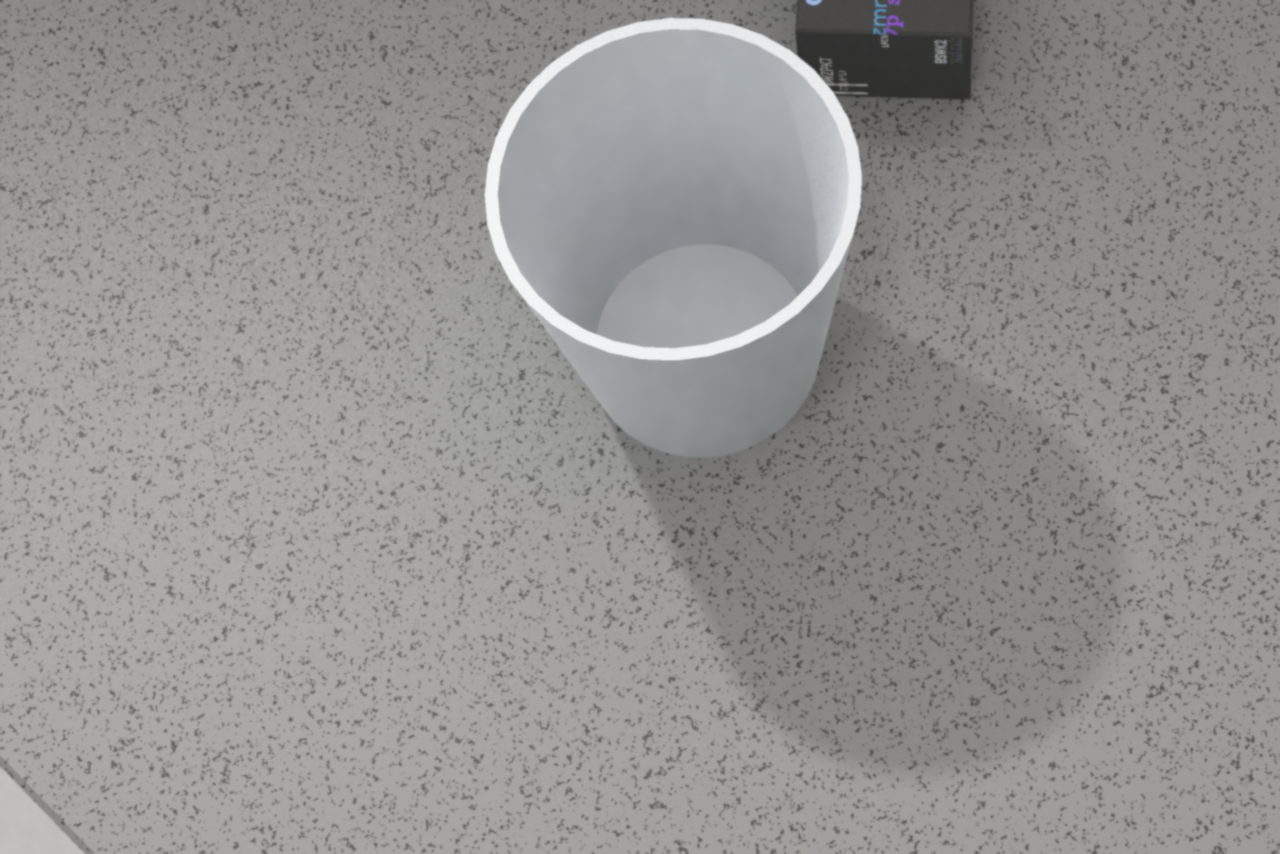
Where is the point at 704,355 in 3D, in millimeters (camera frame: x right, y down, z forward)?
(15, -17, 743)

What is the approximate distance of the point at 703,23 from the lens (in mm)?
775

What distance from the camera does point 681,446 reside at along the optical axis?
2.730 ft

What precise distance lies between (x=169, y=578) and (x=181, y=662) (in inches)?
0.94

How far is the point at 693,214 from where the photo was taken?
0.848 meters

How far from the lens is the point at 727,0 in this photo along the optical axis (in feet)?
2.927

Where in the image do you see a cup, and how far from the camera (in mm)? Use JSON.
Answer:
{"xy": [680, 225], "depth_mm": 852}

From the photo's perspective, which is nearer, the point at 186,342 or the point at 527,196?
the point at 527,196

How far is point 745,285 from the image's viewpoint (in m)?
0.856

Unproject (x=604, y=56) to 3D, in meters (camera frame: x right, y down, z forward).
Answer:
(-0.009, -0.091, 0.779)

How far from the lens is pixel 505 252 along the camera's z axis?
0.758 metres

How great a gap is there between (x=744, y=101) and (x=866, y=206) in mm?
81

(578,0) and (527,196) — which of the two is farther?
(578,0)

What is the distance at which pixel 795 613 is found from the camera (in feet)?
2.707

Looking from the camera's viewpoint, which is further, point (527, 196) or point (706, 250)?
point (706, 250)

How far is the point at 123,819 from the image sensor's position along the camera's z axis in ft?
2.696

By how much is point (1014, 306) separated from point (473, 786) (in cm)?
19.4

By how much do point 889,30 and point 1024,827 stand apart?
0.213 meters
